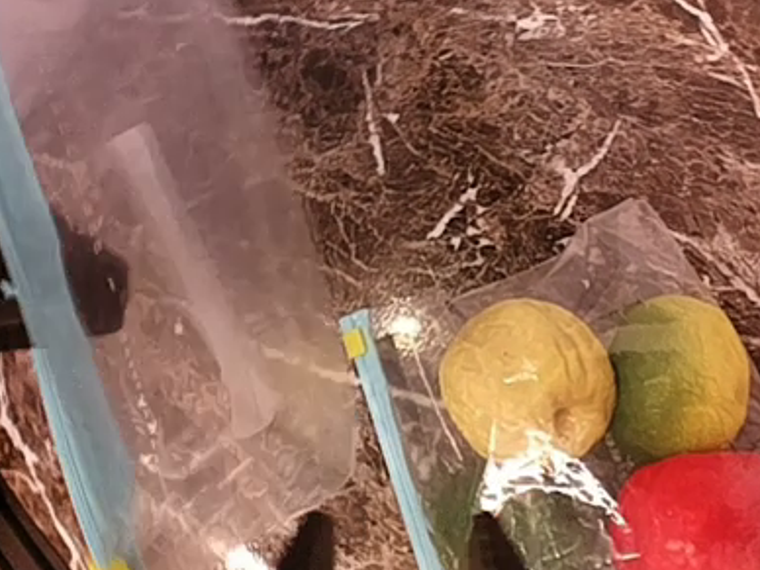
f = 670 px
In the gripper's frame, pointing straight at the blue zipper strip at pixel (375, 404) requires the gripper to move down.
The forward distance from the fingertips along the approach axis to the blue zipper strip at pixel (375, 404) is 18.0 centimetres.
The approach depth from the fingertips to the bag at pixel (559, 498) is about 10.2 centimetres.
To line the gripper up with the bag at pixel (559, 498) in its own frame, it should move 6.1 centimetres to the right and 11.7 centimetres down.
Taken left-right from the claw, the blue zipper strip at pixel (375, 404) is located 1.3 centimetres to the left.
